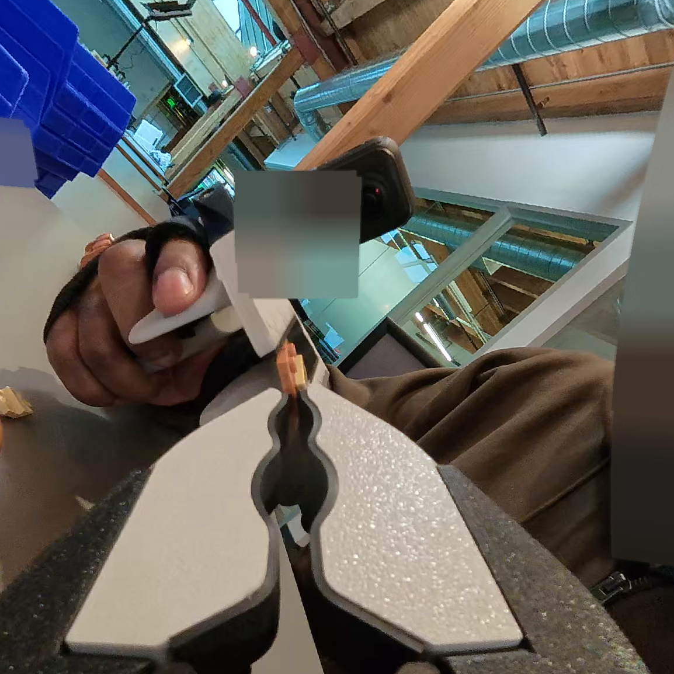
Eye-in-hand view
(1) For this image, determine the depth of pixel (190,288). In millimeters, please. Just the number.
Solution: 166
(2) Which is nearest the camera out of pixel (57,164) and pixel (17,513)?
Solution: pixel (17,513)
(3) Depth reading at pixel (465,557) (millimeters)? Just the number.
Solution: 72
(4) Pixel (197,614) — depth (millimeters)? Just the number.
Solution: 59
(5) When you look at this picture and think about how far things are from the camera, which would you say is nearer, pixel (406,397) or pixel (473,571)?
Solution: pixel (473,571)
(6) What is the distance between pixel (465,557) and pixel (190,288), measured point to point (millimeters)? Just the number.
Solution: 129
